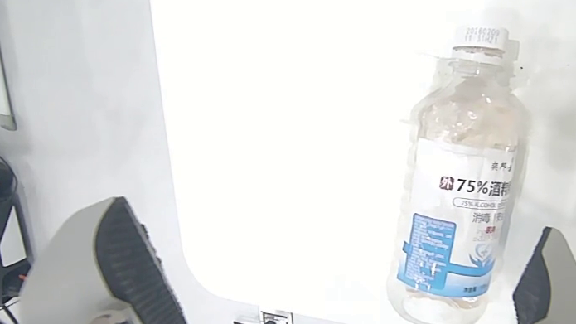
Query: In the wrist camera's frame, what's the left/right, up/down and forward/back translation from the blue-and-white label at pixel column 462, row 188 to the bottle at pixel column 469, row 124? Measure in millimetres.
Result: right: 2, up: 34, back: 7
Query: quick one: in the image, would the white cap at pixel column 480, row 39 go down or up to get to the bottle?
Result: down
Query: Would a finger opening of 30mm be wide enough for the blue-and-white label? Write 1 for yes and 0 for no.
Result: 0
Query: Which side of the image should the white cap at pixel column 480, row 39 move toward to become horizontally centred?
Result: left
